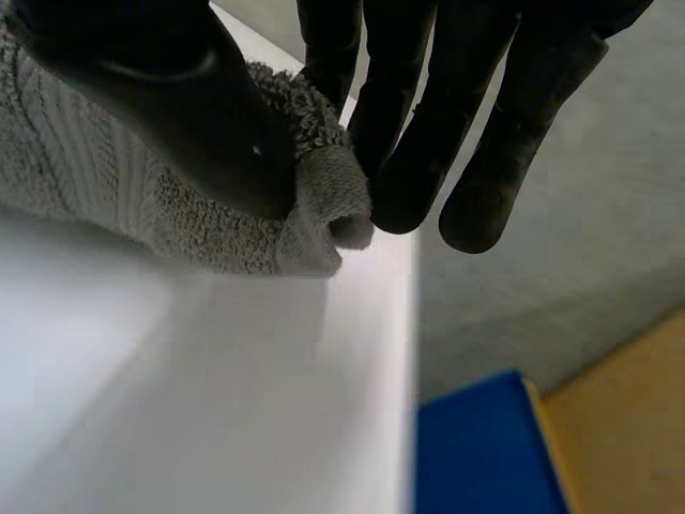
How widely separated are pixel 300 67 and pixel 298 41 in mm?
44

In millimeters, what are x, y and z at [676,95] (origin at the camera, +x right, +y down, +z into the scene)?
(455, -212, 562)

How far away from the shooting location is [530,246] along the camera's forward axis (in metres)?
0.739

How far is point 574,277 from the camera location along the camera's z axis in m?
0.766

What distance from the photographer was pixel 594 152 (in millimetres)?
629

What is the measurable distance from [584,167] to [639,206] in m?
0.115

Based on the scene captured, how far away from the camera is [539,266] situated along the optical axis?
2.495ft

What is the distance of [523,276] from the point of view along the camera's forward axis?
78.1 centimetres

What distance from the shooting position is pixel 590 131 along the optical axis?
61.2 centimetres

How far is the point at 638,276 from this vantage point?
739mm

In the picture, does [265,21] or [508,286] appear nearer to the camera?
[265,21]

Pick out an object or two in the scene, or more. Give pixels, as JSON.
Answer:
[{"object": "tan floor", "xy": [621, 417]}, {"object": "bright blue flat-topped block", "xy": [471, 450]}]

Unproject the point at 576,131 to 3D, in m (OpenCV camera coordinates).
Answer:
(0.350, -0.180, 0.616)

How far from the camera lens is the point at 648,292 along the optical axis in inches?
29.73

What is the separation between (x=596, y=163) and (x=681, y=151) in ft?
0.352

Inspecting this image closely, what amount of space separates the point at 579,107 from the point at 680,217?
0.841ft
